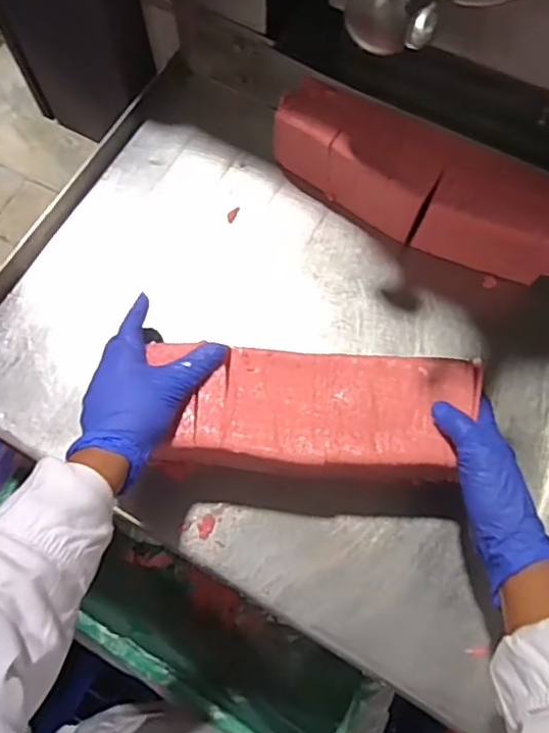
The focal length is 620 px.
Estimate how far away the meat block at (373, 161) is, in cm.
64.8
